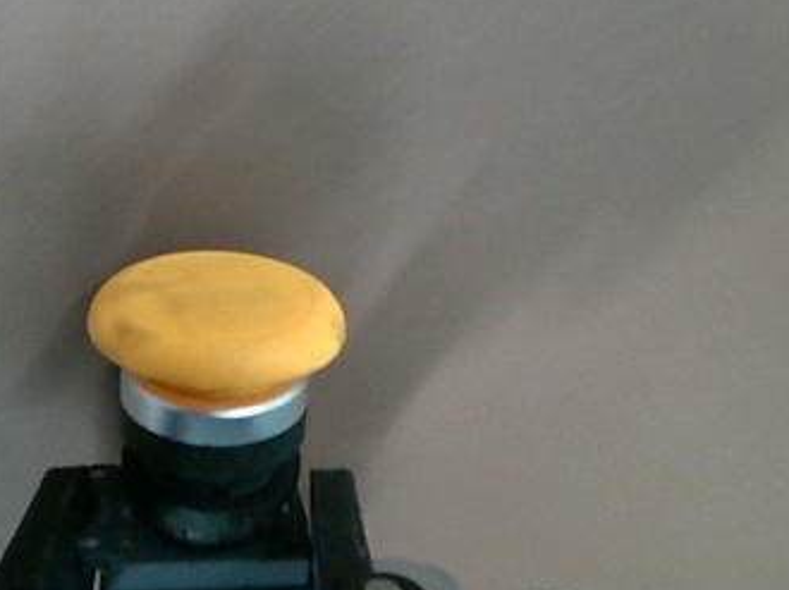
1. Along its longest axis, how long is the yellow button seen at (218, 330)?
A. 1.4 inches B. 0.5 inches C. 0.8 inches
A
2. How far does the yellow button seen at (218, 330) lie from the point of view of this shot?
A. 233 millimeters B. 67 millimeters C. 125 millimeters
C
